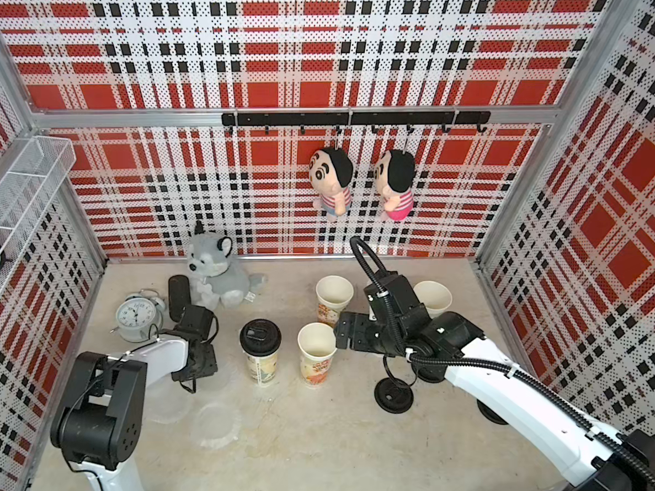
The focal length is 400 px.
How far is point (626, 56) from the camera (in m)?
0.771
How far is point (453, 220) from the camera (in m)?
1.189
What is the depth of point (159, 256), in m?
1.281
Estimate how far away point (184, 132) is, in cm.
96.5
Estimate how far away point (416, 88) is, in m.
0.888
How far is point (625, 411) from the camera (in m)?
0.777
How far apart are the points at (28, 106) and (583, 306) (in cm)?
128.4
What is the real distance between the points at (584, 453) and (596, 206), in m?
0.653
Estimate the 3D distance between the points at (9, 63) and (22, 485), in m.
0.881
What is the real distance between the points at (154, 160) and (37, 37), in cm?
32.2
